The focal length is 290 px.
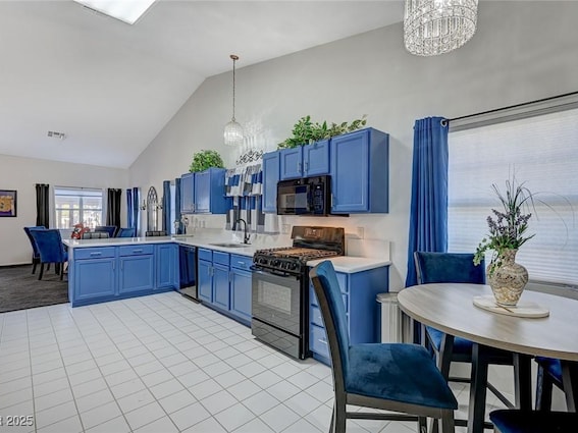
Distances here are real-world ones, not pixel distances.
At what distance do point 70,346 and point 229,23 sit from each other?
151 inches

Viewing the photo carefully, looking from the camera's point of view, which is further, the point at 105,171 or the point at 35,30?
the point at 105,171

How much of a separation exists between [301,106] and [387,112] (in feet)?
4.19

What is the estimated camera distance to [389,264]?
9.09ft

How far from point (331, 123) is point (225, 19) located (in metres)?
1.67

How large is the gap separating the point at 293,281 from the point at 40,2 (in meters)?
4.49

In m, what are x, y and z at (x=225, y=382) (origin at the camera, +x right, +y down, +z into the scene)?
(-0.49, 1.31, 2.32)

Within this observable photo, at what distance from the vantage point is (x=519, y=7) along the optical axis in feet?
6.74

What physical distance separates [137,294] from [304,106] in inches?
154

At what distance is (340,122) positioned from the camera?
3.27m

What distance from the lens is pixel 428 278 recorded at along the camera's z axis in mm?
2096

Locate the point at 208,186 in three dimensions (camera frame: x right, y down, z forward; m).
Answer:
(-1.30, -0.48, 4.81)

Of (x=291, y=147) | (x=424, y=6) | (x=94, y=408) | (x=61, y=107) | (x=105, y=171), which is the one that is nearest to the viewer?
(x=424, y=6)

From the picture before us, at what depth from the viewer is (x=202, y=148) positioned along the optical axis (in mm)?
5711

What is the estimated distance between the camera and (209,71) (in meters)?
5.16

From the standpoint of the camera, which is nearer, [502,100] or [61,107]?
[502,100]

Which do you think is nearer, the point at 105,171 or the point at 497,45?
the point at 497,45

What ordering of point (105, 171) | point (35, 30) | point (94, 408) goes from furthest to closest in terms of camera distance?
point (105, 171)
point (35, 30)
point (94, 408)

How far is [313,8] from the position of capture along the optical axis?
111 inches

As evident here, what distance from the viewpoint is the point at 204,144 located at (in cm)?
565

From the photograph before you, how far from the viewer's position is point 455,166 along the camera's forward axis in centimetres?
243

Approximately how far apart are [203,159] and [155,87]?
2.03m

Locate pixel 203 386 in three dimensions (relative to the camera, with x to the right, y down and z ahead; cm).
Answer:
(-66, 131, 228)
